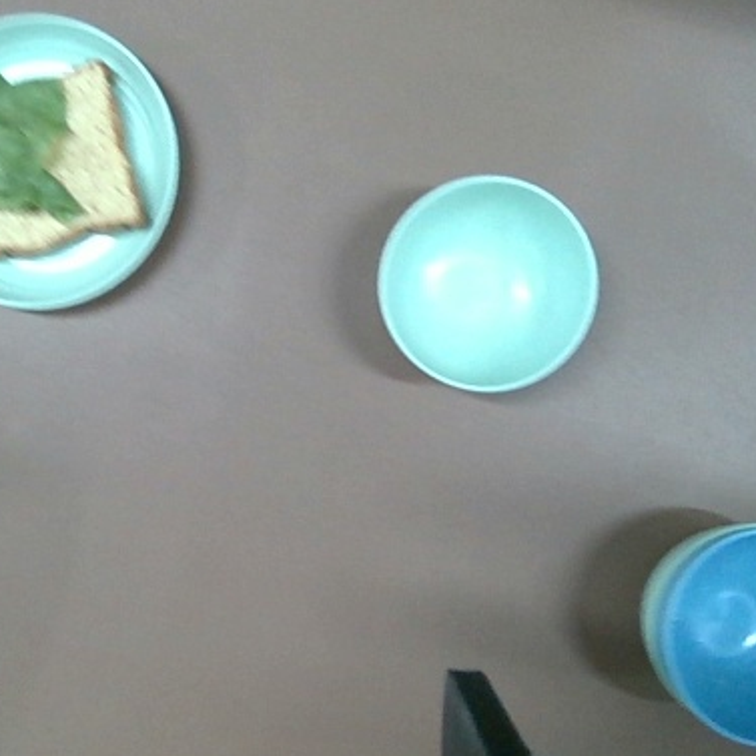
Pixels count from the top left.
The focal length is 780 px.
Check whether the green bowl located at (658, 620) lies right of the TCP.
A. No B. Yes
B
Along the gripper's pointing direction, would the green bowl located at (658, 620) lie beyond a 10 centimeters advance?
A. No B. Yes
B
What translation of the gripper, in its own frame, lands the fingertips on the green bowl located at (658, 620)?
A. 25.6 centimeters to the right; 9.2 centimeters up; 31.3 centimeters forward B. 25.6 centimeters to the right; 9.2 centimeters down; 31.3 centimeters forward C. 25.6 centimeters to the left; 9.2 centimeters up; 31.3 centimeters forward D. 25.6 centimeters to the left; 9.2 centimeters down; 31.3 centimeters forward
B
